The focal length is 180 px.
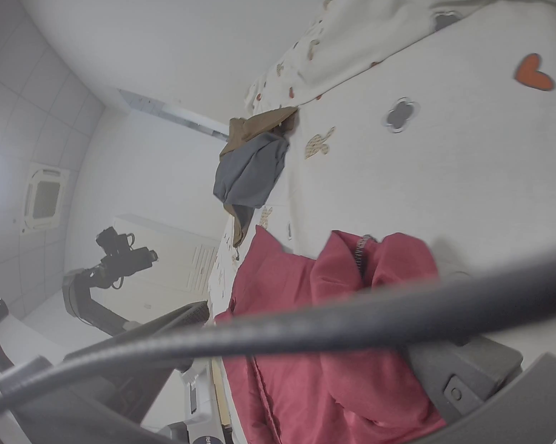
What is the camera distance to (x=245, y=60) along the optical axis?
91.7 cm

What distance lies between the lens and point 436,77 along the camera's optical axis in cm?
11.9

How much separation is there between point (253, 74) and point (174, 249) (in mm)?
2386

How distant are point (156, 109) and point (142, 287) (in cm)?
311.7

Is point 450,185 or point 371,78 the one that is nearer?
point 450,185

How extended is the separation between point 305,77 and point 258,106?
22.96 inches

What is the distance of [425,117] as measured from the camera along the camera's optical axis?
0.132 meters

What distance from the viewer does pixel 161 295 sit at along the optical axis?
2.389 meters

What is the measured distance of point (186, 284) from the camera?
8.381ft

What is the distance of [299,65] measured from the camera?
45.3 cm

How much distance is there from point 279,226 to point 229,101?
1604 millimetres

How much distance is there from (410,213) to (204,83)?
1.784 m

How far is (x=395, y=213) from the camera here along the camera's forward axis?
0.494ft

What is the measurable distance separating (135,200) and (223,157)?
2757mm

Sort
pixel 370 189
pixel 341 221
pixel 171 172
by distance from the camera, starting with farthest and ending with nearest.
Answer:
pixel 171 172 > pixel 341 221 > pixel 370 189

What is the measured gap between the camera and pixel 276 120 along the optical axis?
1.609 feet

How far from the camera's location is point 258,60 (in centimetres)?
89.0

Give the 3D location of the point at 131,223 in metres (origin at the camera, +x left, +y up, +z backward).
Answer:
(2.016, -0.034, -2.191)

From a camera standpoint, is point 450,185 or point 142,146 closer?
point 450,185

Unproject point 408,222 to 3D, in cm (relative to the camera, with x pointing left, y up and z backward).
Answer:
(-11.0, -0.2, -13.5)

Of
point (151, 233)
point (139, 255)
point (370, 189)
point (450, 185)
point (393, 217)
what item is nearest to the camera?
point (450, 185)

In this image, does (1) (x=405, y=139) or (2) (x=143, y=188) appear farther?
(2) (x=143, y=188)

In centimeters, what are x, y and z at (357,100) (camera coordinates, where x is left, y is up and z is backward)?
(-12.7, 19.7, -24.8)
